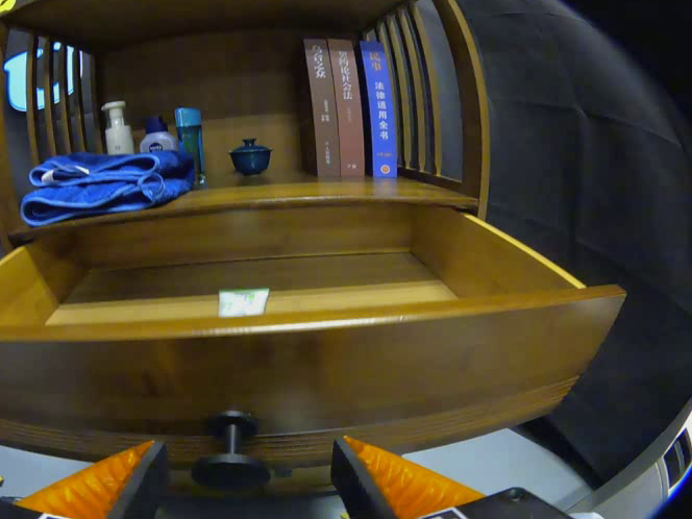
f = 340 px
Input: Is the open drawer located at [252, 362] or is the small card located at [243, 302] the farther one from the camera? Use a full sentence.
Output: Of the open drawer located at [252, 362] and the small card located at [243, 302], the camera is farther from the small card.
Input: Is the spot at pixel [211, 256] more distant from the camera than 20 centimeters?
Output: yep
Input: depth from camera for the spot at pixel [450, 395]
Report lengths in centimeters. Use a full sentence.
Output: From the lens, the spot at pixel [450, 395] is about 17.2 centimeters away.
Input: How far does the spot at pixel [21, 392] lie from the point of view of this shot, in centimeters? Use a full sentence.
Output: From the viewpoint of this photo, the spot at pixel [21, 392] is 10.7 centimeters away.
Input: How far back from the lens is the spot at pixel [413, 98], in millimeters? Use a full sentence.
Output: The range from the camera to the spot at pixel [413, 98] is 450 millimeters.
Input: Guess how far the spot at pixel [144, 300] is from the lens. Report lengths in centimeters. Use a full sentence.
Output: The spot at pixel [144, 300] lies at roughly 32.3 centimeters from the camera.
